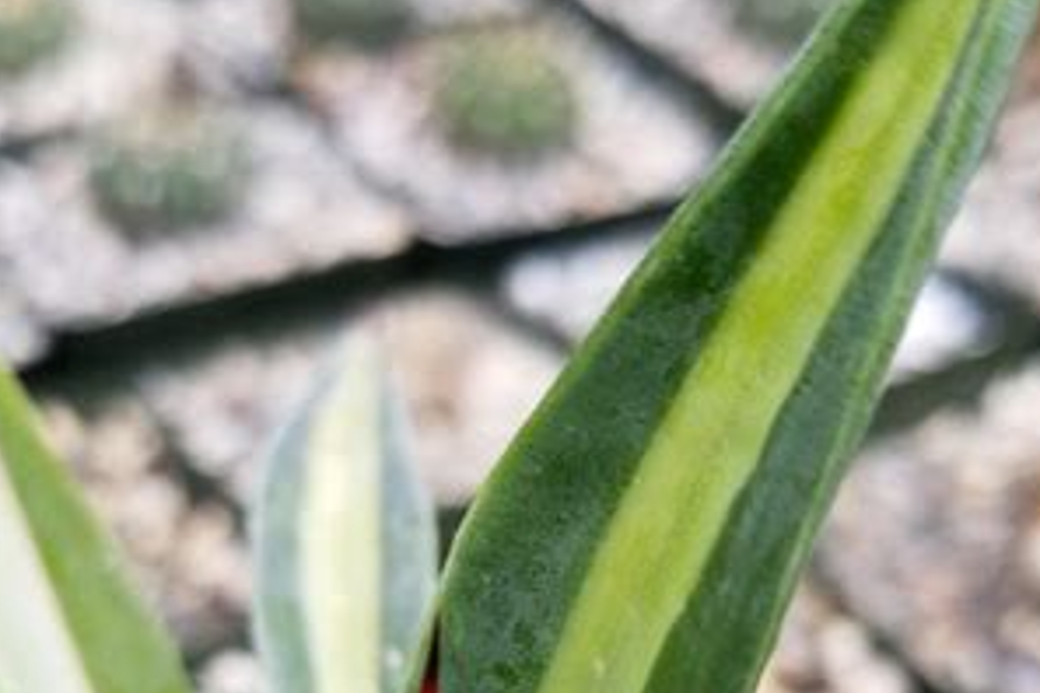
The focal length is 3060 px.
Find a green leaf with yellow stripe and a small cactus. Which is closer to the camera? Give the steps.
Green leaf with yellow stripe: at (5, 519), depth ≈ 23.4 cm
Small cactus: at (169, 169), depth ≈ 38.0 cm
Compare the depths: 23.4 < 38.0
Closer to the camera: green leaf with yellow stripe
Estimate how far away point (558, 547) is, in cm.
18.0
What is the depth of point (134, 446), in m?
0.354
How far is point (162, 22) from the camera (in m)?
0.429
